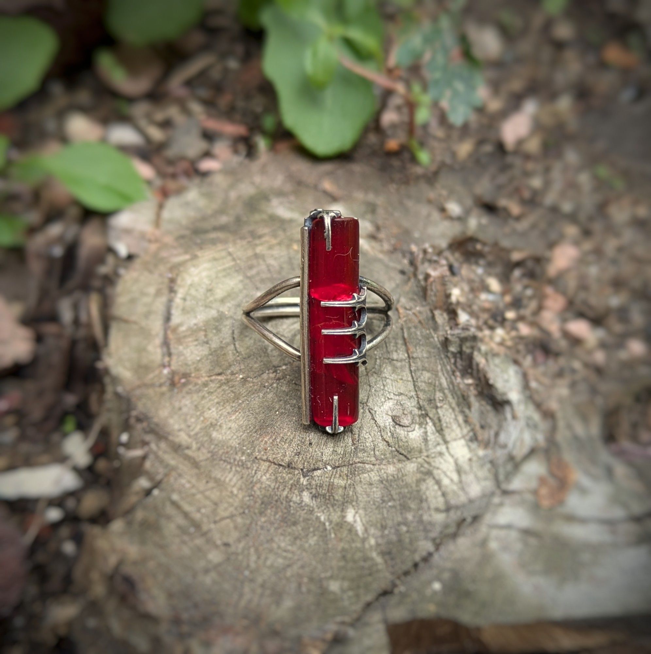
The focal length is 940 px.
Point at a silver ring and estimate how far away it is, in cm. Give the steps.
Position in the image: (326, 319)
Endpoints: (322, 209), (328, 433)
Size in pixels = √((328 − 322)² + (433 − 209)²) = 224 px
Real size ≈ 3.1 cm
Distance from the camera = focal length × real size / size in pixels = 940 × 3.1 / 224 = 13.0 cm
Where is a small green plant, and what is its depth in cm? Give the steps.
Position in the image: (91, 175)
Endpoints: (20, 162), (147, 191)
Size in pixels = √((147 − 20)² + (191 − 162)²) = 130 px
Real size ≈ 2.1 cm
Distance from the camera = focal length × real size / size in pixels = 940 × 2.1 / 130 = 15.2 cm
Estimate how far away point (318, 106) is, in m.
0.151
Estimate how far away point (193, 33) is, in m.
0.173
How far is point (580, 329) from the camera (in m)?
0.165
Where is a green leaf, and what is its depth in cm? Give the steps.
Position in the image: (307, 102)
Endpoints: (265, 9), (350, 147)
Size in pixels = √((350 − 265)² + (147 − 9)²) = 162 px
Real size ≈ 2.6 cm
Distance from the camera = focal length × real size / size in pixels = 940 × 2.6 / 162 = 15.1 cm
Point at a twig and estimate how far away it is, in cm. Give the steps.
Position in the image: (387, 85)
Endpoints: (340, 55), (415, 113)
Size in pixels = √((415 − 340)² + (113 − 55)²) = 95 px
Real size ≈ 1.5 cm
Distance from the camera = focal length × real size / size in pixels = 940 × 1.5 / 95 = 14.8 cm
